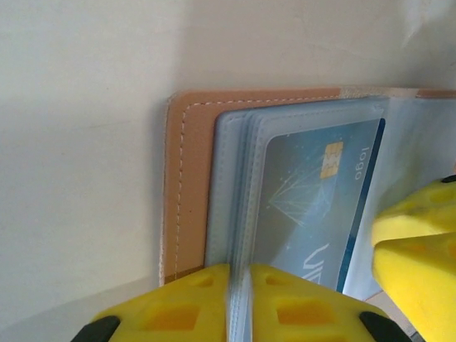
How far must I translate sideways so my jaws align with the open tan leather card holder at (185,185)? Use cm. Tell me briefly.
Answer:
Around 1.3 cm to the left.
In the wrist camera image, does the gripper need to move up or down to point straight at the open tan leather card holder at (185,185)? Answer in a sentence.
Answer:
It's up.
